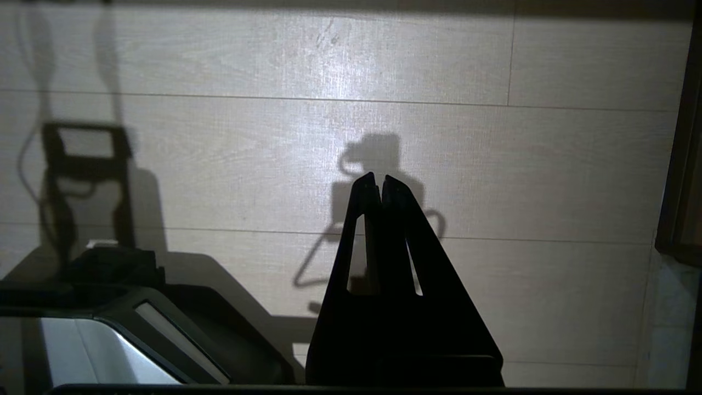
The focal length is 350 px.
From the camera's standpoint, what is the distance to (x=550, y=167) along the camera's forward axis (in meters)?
0.512

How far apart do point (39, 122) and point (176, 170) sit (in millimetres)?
206

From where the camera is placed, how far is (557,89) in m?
0.499

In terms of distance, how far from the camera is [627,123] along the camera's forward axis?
0.506 m

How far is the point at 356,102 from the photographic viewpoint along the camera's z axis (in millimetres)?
503

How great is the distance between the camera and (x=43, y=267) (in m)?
0.533

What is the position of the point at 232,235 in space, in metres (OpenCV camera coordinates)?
(-0.179, 0.055, 0.527)

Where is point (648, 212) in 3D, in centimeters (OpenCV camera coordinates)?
(44.0, 2.2, 52.4)

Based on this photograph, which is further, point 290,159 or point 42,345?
point 290,159

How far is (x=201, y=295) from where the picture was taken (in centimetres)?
53.9

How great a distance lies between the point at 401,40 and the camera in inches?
19.42

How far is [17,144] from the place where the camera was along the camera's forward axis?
512 mm

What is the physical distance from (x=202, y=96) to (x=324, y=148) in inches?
7.38

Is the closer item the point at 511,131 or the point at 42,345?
the point at 42,345

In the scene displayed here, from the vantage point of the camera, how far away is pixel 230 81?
0.501m

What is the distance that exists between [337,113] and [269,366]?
393 millimetres

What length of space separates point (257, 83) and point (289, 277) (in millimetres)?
286

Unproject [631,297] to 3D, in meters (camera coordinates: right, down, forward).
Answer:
(0.426, 0.152, 0.538)

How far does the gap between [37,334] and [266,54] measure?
0.400m

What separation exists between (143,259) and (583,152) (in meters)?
0.639

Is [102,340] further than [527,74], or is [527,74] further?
[527,74]
